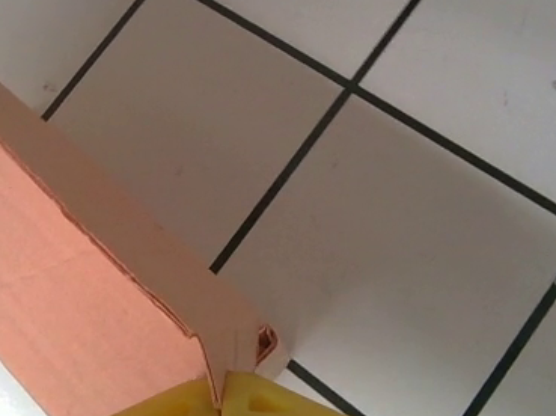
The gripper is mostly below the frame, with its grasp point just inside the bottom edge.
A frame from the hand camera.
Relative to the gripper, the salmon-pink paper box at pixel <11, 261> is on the left.
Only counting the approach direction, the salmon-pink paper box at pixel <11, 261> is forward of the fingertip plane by 1.3in.
